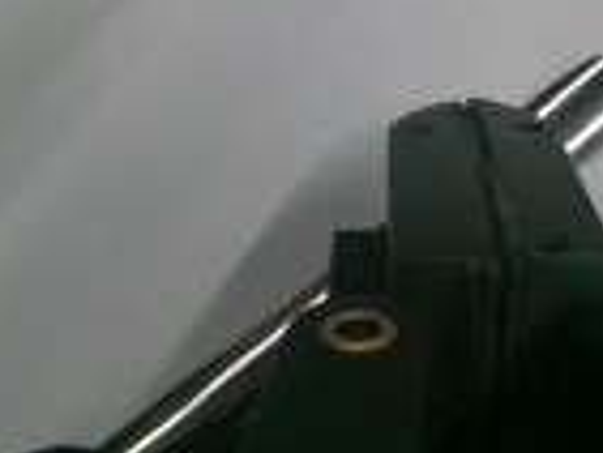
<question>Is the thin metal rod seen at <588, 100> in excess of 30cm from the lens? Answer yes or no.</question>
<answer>No</answer>
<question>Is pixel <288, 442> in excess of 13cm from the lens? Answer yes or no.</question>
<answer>No</answer>
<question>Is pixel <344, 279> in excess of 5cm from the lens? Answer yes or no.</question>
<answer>Yes</answer>
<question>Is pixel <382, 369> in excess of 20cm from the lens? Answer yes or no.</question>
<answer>No</answer>
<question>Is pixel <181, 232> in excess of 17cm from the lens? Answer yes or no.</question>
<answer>No</answer>
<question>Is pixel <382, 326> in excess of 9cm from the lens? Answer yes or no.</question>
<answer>No</answer>
